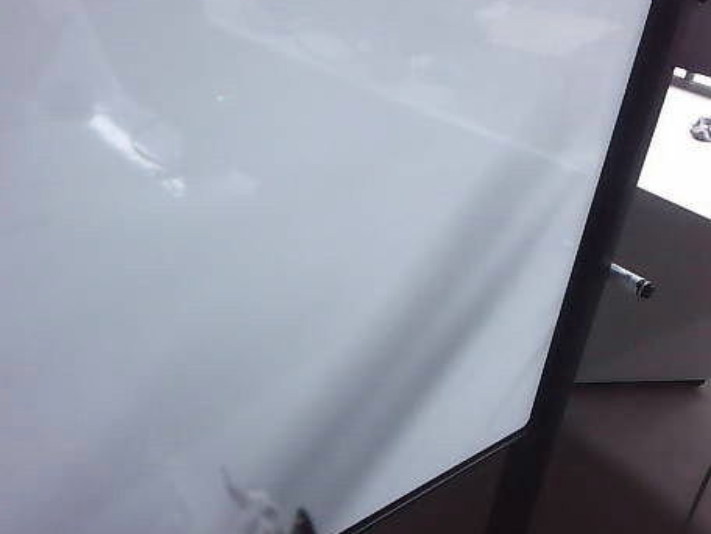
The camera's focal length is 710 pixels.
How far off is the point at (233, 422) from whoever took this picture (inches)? 17.3 in.
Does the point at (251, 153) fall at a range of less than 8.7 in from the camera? No.
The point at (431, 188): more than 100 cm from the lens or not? No.
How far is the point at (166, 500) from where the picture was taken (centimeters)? 43.5 cm.
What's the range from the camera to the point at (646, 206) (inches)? 47.1 in.
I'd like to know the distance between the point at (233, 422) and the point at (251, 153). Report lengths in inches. 7.0 in.
